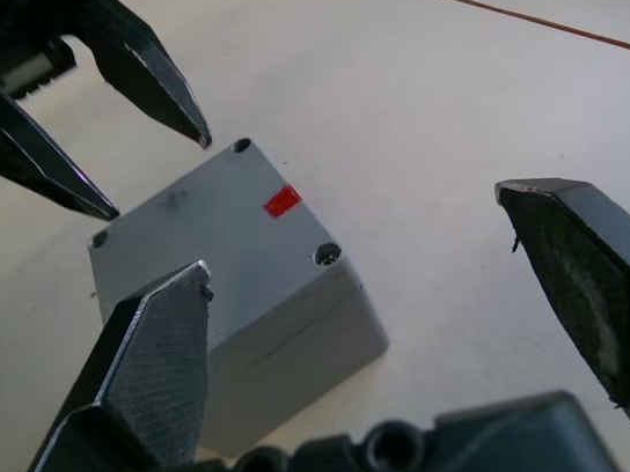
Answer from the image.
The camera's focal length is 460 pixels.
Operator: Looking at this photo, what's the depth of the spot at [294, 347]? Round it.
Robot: 12 cm
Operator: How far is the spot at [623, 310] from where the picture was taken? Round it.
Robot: 6 cm
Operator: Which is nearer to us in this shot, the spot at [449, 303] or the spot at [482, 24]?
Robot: the spot at [449, 303]
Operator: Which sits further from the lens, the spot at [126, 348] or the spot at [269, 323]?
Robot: the spot at [269, 323]
